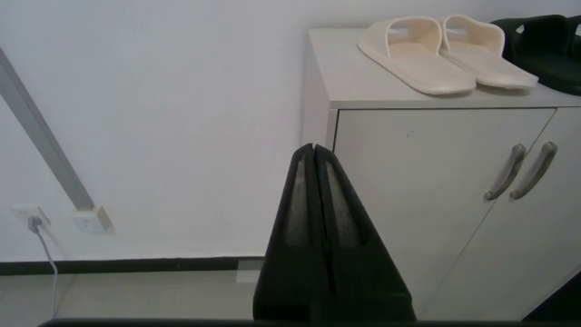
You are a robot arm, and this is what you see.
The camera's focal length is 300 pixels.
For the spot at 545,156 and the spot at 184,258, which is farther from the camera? The spot at 184,258.
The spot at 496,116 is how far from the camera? 35.4 centimetres.
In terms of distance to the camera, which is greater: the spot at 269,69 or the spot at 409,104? The spot at 269,69.
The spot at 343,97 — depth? 32.7 centimetres.
